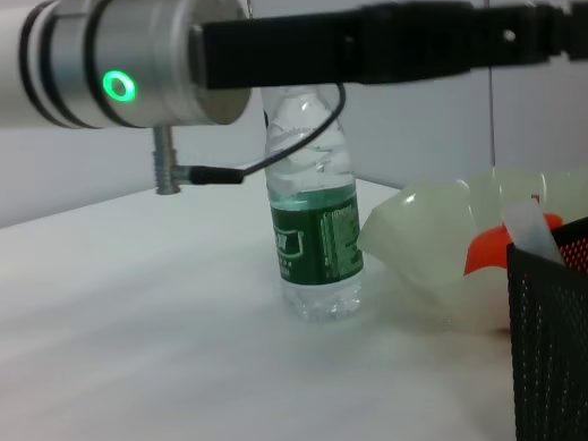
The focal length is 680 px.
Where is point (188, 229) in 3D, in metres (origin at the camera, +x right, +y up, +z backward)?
(-0.108, -0.009, -0.702)

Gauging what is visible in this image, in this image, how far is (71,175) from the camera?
0.832m

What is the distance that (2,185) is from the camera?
796mm

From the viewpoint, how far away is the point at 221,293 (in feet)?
1.766

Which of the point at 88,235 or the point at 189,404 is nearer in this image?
the point at 189,404

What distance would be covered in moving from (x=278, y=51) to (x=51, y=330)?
34.8cm

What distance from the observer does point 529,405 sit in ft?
0.937

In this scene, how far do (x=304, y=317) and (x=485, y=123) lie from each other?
263 millimetres

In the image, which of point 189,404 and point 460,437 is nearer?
point 460,437

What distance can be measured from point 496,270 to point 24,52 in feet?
0.835

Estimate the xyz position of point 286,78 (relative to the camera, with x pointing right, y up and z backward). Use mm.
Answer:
(-3, 52, -250)

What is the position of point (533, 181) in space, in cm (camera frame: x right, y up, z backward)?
(18.7, 3.0, -53.9)

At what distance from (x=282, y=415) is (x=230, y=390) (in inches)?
1.72

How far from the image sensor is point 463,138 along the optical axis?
63.9cm

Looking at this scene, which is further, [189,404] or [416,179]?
[416,179]

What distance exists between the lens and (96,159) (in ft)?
2.760

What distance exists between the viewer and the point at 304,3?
794 mm

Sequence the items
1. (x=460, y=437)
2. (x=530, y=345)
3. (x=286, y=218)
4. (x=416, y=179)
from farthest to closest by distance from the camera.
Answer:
(x=416, y=179) > (x=286, y=218) > (x=460, y=437) > (x=530, y=345)

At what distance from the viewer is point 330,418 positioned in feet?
1.198

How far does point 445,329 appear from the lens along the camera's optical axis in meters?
0.440

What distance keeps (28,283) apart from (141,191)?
0.282 m

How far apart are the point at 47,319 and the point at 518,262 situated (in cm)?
39.0

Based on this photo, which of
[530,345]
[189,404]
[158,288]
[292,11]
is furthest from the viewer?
[292,11]
